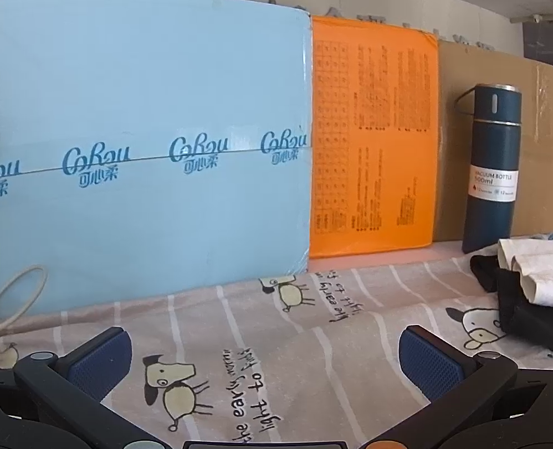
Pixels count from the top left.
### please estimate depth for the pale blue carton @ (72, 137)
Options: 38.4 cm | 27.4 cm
27.4 cm

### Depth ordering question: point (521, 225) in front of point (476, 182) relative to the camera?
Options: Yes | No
No

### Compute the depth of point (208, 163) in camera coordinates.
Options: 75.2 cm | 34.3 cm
34.3 cm

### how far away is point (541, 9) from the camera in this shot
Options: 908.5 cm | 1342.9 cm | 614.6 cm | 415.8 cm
415.8 cm

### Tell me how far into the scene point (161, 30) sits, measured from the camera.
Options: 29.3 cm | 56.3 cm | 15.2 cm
29.3 cm

